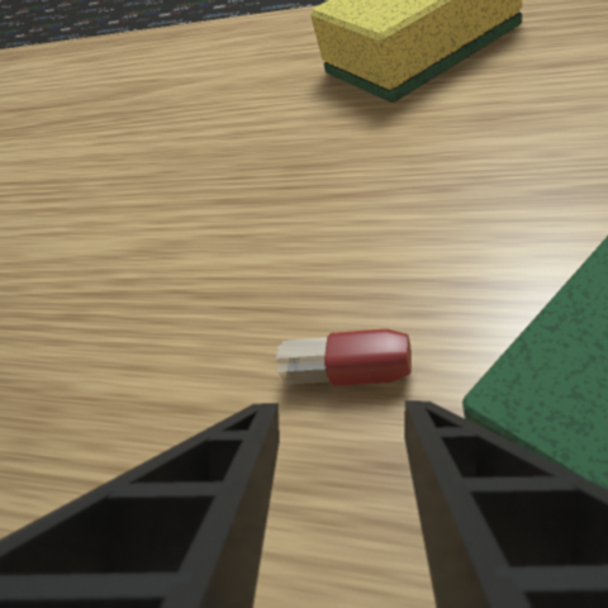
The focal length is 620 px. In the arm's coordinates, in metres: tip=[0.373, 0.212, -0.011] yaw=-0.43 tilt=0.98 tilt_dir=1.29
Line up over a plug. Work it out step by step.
Plug: pixel (346, 359)
Spot straight below the gripper: (381, 513)
Gap right in the image ≈ -0.005 m
Gap up in the image ≈ 0.040 m
Image right, in the arm's axes = (cos(yaw), sin(yaw)) = (cos(-0.43), sin(-0.43)) = (0.909, -0.417)
Image up, in the arm's axes = (-sin(yaw), cos(yaw)) = (0.417, 0.909)
Move = gap right · image right + gap up · image up = -0.005 · (0.909, -0.417) + 0.040 · (0.417, 0.909) = (0.012, 0.038) m
New position = tip + move = (0.373, 0.212) + (0.012, 0.038) = (0.385, 0.250) m
Length of the move = √(0.012² + 0.038²) = 0.040 m
Lined up before moving (within 0.02 m)? 0.040 ≥ 0.02, so no
